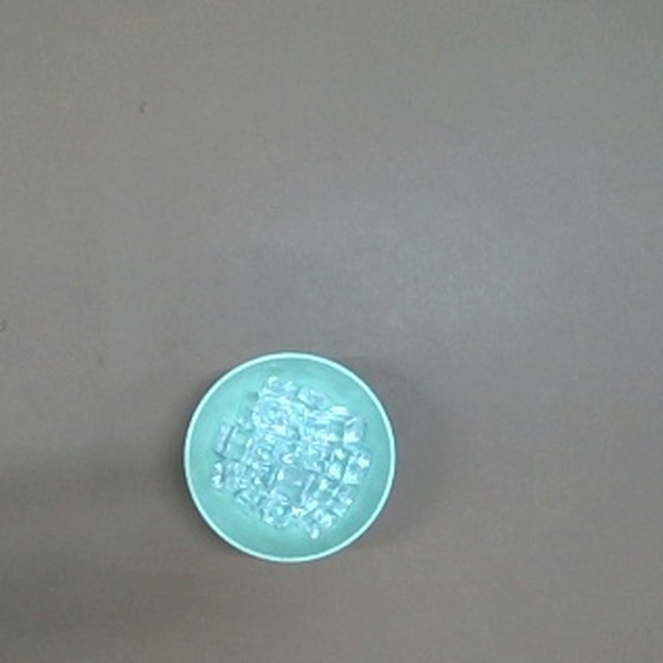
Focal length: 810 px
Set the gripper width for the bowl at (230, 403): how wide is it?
5.5 in
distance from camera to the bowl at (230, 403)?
21.4 in
